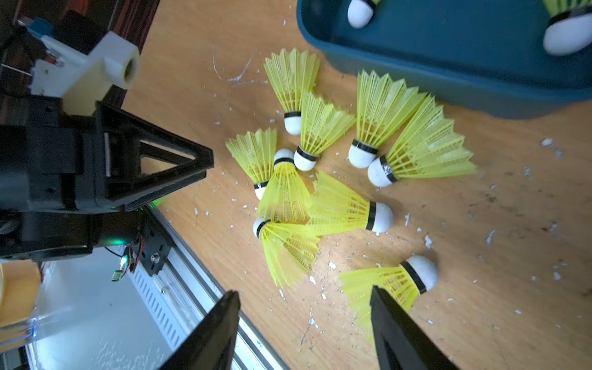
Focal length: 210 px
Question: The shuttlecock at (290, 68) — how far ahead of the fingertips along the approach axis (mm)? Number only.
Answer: 205

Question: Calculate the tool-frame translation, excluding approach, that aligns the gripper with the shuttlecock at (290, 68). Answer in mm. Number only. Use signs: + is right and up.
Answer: (-10, 92)

